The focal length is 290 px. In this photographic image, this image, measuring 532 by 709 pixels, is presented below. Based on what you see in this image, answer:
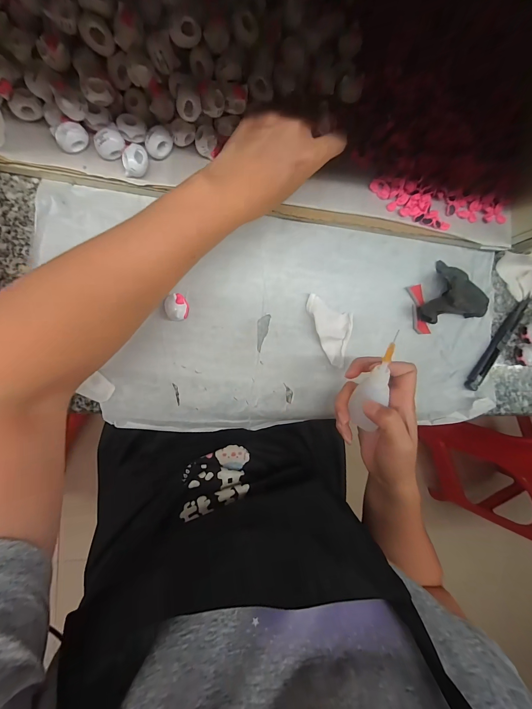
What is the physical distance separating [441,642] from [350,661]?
0.068 m

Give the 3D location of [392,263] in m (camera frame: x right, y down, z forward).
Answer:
(0.149, -0.108, 0.337)

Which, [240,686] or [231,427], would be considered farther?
[231,427]

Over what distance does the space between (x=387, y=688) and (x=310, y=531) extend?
0.295ft

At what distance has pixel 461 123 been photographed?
31.3 cm

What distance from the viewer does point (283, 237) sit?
0.314 metres

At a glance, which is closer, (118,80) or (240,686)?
(240,686)

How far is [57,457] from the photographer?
180mm

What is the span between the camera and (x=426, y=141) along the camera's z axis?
0.306 meters

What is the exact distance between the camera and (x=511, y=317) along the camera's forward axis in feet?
1.208

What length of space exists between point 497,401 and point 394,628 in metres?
0.301

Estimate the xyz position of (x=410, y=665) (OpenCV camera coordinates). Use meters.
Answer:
(0.095, 0.204, 0.188)

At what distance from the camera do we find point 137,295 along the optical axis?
0.198 m

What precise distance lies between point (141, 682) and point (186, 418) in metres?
0.185

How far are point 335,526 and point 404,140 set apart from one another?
38.5 cm

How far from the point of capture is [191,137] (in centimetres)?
27.1

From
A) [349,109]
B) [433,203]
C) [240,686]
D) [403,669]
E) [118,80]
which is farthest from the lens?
[433,203]

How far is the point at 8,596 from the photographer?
0.406ft

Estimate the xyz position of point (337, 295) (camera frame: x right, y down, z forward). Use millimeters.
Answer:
(81, -67, 324)

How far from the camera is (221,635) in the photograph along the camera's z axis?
166 millimetres

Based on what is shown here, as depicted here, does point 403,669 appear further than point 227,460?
No

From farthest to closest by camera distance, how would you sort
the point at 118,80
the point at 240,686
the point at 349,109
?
the point at 349,109 → the point at 118,80 → the point at 240,686

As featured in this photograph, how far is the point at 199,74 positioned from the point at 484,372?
438mm
